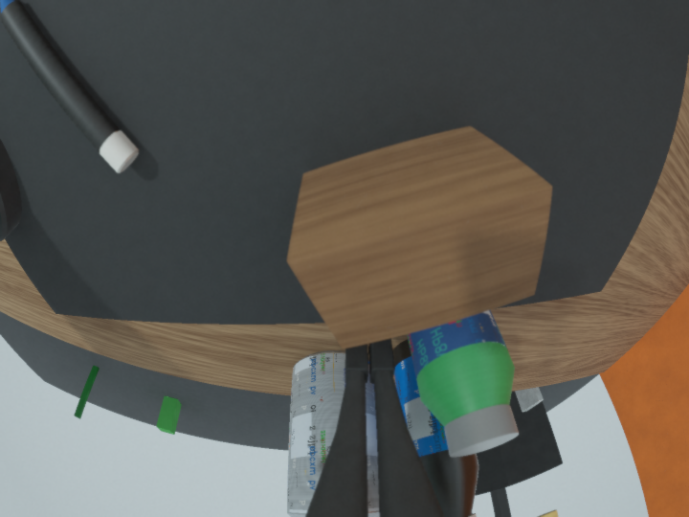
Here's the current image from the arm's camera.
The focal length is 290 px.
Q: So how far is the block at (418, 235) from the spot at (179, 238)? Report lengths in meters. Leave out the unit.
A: 0.123
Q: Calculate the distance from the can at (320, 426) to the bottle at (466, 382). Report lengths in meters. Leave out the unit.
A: 0.105
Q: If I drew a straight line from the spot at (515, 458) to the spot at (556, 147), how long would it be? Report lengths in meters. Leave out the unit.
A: 2.604
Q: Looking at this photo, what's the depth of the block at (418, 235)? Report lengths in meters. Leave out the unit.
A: 0.070
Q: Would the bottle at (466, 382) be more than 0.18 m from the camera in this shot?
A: No
